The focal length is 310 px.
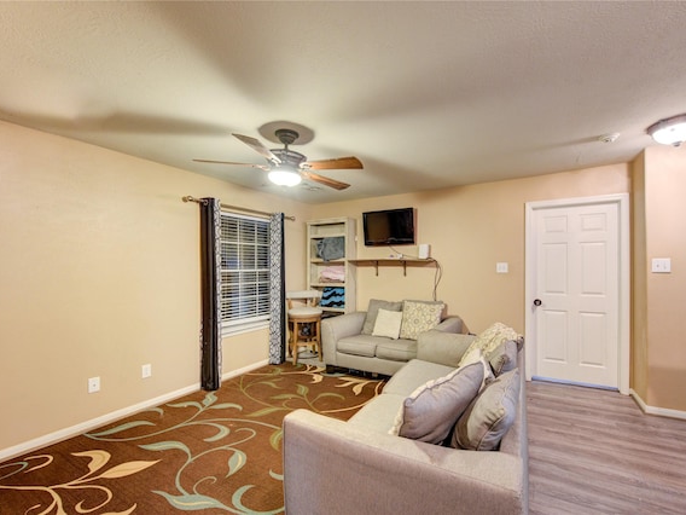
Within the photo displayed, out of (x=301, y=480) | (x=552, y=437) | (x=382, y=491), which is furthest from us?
(x=552, y=437)

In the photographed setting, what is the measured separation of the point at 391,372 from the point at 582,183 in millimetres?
2941

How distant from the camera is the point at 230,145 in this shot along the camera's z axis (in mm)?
2678

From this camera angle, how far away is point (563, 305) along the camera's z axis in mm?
3340

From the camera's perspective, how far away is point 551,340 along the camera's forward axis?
340 centimetres

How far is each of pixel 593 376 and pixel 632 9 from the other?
344 cm

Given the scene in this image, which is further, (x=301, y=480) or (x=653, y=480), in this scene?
(x=653, y=480)

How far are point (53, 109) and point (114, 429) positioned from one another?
244 cm

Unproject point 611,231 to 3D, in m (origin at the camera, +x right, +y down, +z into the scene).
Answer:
(2.85, -0.27, 3.09)

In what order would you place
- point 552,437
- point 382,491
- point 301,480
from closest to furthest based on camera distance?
point 382,491, point 301,480, point 552,437

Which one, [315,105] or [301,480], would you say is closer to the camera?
[301,480]

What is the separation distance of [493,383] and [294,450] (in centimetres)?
96

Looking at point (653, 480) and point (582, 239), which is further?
point (582, 239)

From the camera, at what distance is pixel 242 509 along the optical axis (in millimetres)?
1725

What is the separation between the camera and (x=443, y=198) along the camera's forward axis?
404 cm

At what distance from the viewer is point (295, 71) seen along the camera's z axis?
65.1 inches

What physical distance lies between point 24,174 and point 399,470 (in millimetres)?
3167

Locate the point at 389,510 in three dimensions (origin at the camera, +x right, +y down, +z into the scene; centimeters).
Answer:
(17, 89, 107)

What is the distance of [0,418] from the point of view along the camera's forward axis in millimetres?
2271

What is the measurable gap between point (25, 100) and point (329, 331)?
3169 mm

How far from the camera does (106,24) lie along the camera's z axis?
1.38 meters

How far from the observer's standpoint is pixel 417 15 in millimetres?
1252

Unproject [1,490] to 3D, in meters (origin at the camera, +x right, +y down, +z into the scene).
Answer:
(-2.05, 1.40, 1.96)
